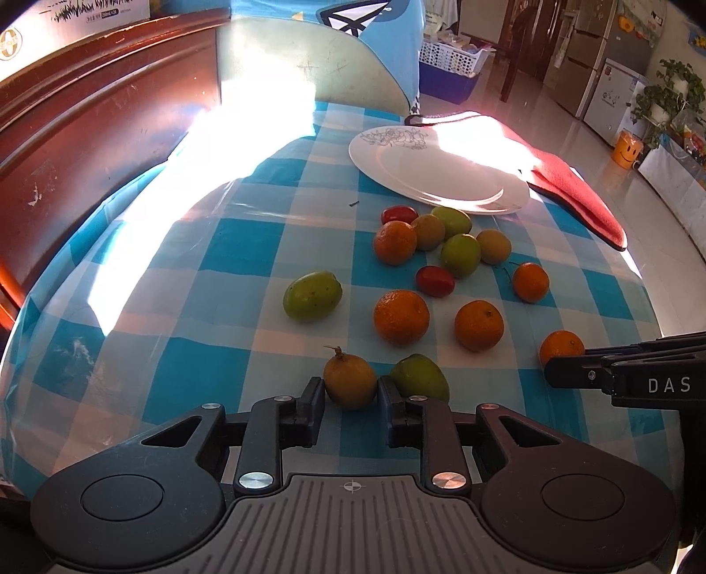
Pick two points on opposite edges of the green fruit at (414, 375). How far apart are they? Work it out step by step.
Physical span ~ 3.0 cm
Edge pixels: (390, 372), (446, 380)
Apparent span = sqrt((446 - 390)**2 + (380 - 372)**2) = 57 px
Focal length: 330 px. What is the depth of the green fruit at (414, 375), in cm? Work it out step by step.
Depth = focal length * physical span / apparent span = 330 * 3.0 / 57 = 17.4 cm
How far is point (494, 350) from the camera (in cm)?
20.6
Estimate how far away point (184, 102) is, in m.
0.337
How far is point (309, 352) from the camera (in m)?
0.194
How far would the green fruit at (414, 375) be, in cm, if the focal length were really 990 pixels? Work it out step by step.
Depth = focal length * physical span / apparent span = 990 * 3.0 / 57 = 52.1 cm
